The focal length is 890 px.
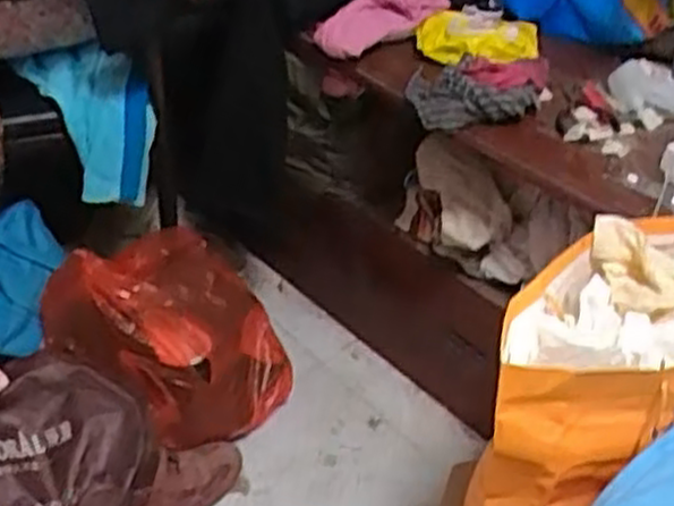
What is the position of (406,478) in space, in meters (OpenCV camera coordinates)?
(0.107, 0.349, 1.381)

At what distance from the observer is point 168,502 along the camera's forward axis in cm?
127.8

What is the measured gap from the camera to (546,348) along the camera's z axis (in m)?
0.824

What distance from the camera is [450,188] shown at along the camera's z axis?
1.308 metres

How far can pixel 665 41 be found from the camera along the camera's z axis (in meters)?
1.215

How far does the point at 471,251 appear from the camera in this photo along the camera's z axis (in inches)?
49.31

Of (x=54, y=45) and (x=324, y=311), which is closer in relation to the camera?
(x=54, y=45)

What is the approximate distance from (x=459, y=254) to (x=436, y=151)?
15.4 cm

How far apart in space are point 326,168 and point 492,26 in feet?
1.050

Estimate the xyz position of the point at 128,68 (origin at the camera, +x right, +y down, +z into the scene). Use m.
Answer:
(-0.288, -0.255, 1.257)

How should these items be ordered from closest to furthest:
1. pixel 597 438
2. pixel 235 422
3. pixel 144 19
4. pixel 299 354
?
1. pixel 597 438
2. pixel 144 19
3. pixel 235 422
4. pixel 299 354

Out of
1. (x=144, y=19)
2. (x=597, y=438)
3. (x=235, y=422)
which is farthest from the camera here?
(x=235, y=422)

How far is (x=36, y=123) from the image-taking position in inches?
49.16

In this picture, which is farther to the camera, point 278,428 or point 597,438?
point 278,428

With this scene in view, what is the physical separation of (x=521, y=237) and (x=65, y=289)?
25.71 inches

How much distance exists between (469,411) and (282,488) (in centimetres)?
32.4

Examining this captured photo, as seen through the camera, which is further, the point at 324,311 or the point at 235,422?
the point at 324,311

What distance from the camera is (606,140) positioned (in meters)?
1.069

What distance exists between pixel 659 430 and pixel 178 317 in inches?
28.29

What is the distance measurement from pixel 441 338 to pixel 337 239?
22.9 centimetres

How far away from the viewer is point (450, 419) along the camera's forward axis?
145.5cm

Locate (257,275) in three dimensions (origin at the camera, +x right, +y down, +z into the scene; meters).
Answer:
(-0.147, 0.041, 1.675)

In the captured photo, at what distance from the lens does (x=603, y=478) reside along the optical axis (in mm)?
825
